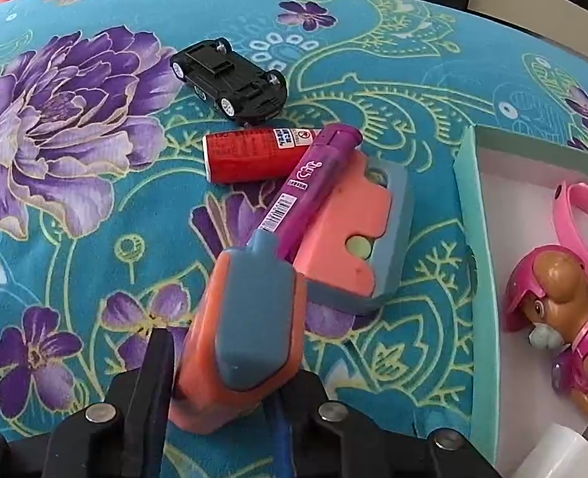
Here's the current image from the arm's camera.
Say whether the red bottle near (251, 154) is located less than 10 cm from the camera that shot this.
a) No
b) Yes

a)

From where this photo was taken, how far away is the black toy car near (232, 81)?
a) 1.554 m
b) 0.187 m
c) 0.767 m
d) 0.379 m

b)

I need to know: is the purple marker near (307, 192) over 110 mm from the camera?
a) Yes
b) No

a)

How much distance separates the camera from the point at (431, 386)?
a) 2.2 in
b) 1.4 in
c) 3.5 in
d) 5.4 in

d)

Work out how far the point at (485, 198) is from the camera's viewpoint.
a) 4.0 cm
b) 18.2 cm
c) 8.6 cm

b)

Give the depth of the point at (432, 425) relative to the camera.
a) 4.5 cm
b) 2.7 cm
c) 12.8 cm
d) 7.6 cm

c)

